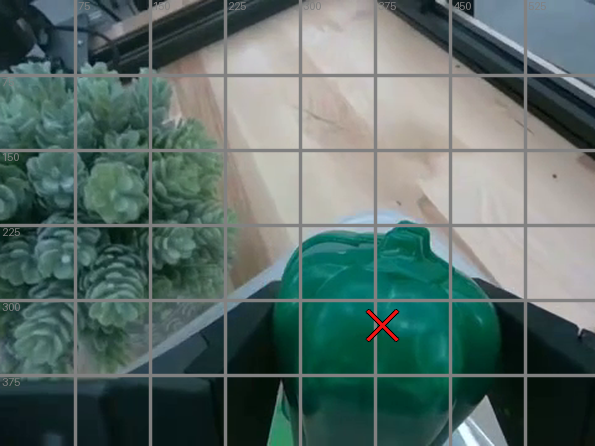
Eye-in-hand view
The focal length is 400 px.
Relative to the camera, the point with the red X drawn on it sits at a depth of 6.9 centimeters.
